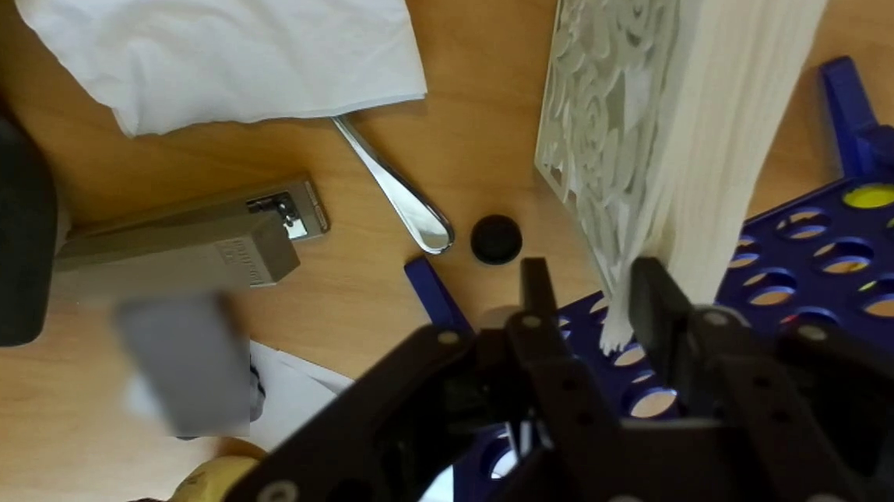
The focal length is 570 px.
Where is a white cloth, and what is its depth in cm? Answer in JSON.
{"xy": [247, 32], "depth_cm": 26.3}
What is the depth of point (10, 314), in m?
0.299
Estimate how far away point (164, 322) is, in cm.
33.0
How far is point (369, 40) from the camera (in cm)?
27.0
